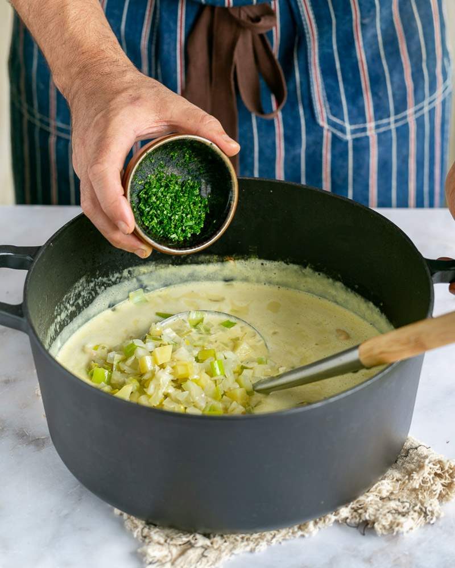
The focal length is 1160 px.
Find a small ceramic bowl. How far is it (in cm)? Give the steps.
Pixel: (195, 168)
Opposite edges: (156, 138), (219, 237)
Apparent span = √((219 - 156)² + (237 - 138)²) = 117 px
Real span ≈ 9.0 cm
Depth = focal length × real span / apparent span = 1160 × 9.0 / 117 = 89.2 cm
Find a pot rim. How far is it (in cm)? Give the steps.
Pixel: (219, 418)
Opposite edges: (40, 347), (432, 310)
Apparent span = √((432 - 40)² + (347 - 310)²) = 394 px
Real span ≈ 24.1 cm
Depth = focal length × real span / apparent span = 1160 × 24.1 / 394 = 71.0 cm
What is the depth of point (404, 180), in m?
1.176
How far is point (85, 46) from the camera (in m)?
0.943
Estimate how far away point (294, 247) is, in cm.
100.1
